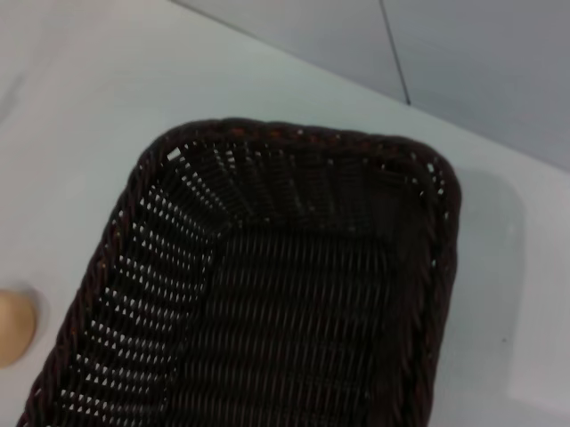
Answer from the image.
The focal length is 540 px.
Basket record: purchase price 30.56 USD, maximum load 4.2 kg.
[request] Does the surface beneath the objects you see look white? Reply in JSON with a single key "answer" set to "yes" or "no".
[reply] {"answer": "yes"}
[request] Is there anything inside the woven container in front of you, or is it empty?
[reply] The woven container looks empty.
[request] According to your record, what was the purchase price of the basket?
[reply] 30.56 USD
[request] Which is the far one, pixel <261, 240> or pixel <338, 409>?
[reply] pixel <261, 240>
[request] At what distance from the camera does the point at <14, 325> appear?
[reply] 42.9 centimeters
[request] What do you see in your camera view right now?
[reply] A dark brown woven basket sits on a white surface near a pale panelled wall, with a rounded tan object partly visible at the left edge.
